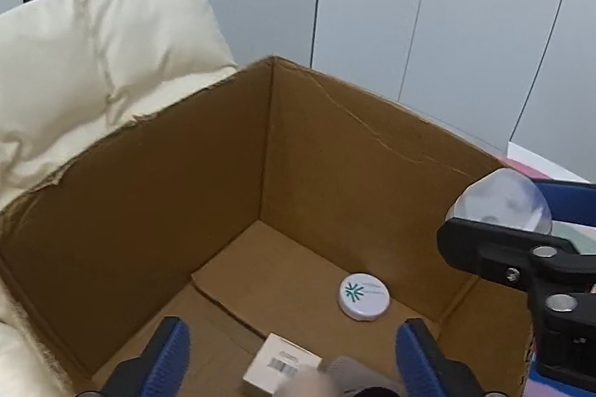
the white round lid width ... 5.9 centimetres
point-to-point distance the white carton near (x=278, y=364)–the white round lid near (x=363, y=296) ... 13.6 centimetres
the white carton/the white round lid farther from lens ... The white round lid
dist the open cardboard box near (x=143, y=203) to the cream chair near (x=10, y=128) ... 19.9 centimetres
